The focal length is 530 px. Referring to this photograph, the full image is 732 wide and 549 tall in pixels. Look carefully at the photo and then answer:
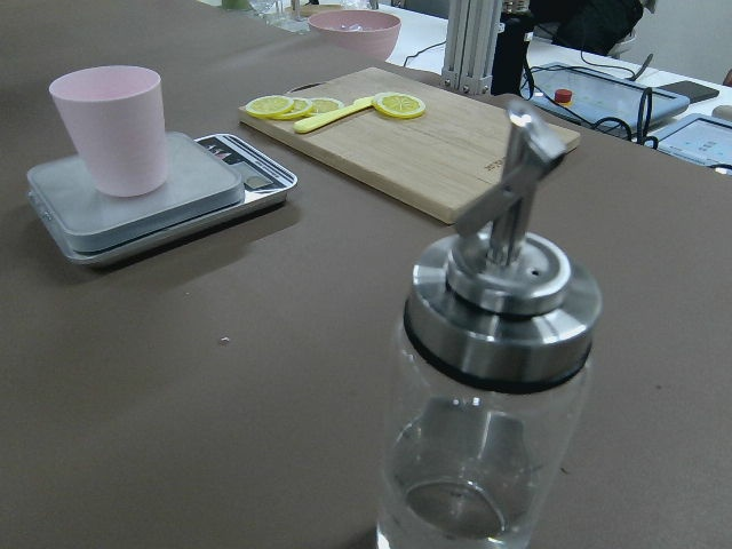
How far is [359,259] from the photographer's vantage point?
1.406 feet

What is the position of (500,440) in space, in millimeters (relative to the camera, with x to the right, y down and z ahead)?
(36, 46, 145)

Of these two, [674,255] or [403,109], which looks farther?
[403,109]

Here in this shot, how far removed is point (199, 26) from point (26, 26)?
328mm

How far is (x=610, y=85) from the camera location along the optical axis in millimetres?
993

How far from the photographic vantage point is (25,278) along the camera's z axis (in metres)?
0.402

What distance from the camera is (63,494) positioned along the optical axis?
0.872 feet

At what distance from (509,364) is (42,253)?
16.63 inches

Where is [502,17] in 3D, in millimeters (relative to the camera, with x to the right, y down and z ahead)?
(188, -355, 736)

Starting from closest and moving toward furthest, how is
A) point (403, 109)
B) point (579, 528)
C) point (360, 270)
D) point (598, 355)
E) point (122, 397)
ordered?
point (579, 528) < point (122, 397) < point (598, 355) < point (360, 270) < point (403, 109)

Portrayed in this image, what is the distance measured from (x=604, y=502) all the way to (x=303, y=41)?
0.879 meters

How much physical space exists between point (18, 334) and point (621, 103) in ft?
3.108

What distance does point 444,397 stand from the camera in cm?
14.1

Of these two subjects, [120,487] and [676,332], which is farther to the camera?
[676,332]

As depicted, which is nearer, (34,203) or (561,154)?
(561,154)

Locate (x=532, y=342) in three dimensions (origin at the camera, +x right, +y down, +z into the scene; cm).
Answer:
(4.0, 1.7, 12.9)

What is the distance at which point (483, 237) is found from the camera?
0.142m

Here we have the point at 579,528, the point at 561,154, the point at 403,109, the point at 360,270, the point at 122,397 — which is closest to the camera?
the point at 561,154

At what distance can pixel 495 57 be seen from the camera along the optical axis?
74.1 cm

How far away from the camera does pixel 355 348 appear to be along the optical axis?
35.0cm

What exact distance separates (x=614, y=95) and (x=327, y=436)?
0.908 metres

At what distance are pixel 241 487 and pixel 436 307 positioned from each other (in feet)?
0.616

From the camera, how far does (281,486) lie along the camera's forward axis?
272 mm
